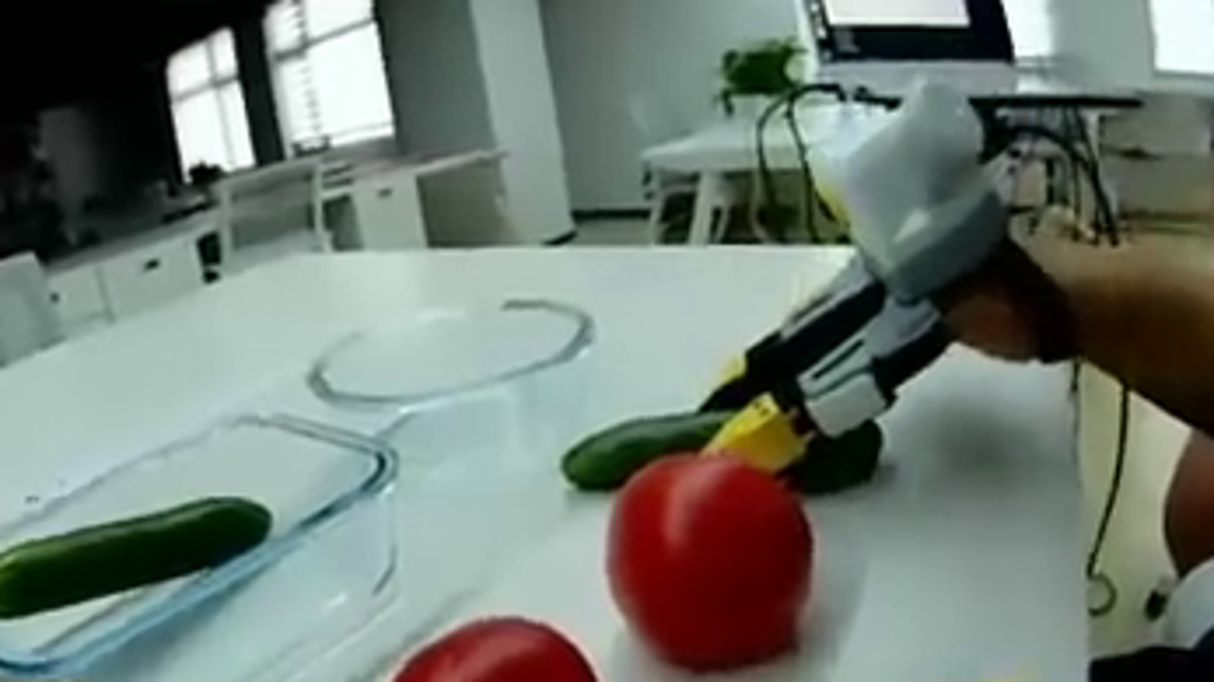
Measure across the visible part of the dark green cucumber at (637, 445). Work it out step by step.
Real size ≈ 7.8 cm
Endpoints: (567, 478), (710, 413)
Size in the image = √((710 − 567)² + (478 − 413)²) = 157 px
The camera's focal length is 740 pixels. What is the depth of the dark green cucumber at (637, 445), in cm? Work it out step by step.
Depth = focal length × real size ÷ size in the image = 740 × 7.8 ÷ 157 = 36.8 cm
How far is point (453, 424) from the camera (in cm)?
38.1
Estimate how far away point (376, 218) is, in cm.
315.9
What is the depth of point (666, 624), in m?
0.224
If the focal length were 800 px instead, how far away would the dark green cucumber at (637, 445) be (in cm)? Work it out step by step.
Depth = focal length × real size ÷ size in the image = 800 × 7.8 ÷ 157 = 39.7 cm
